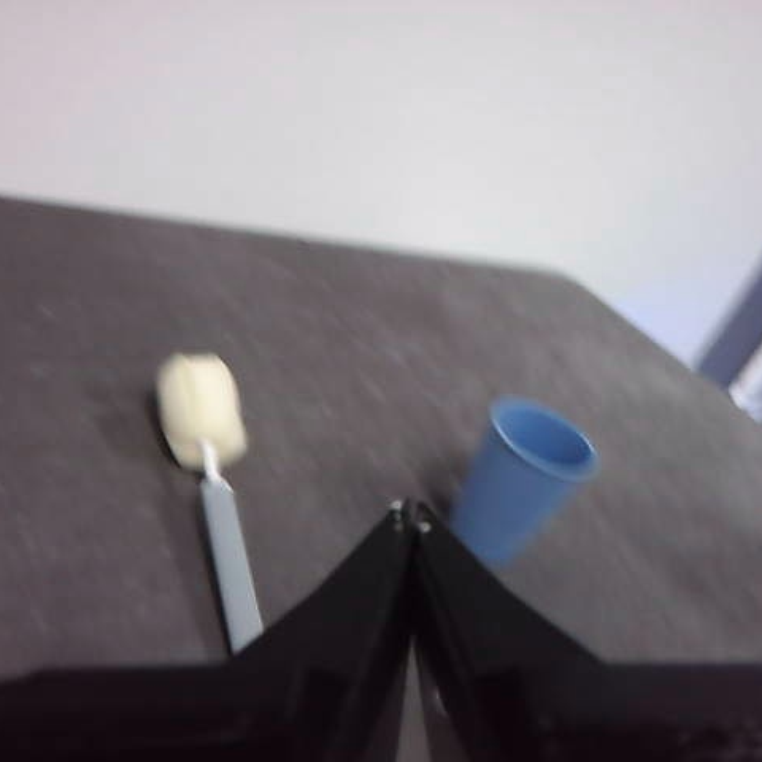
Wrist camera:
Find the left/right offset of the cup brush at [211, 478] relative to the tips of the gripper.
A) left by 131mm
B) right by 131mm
A) left by 131mm
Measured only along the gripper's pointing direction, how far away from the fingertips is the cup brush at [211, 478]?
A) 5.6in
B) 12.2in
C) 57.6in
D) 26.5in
B) 12.2in
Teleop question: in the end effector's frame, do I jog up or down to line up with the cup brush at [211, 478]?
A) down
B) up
A) down
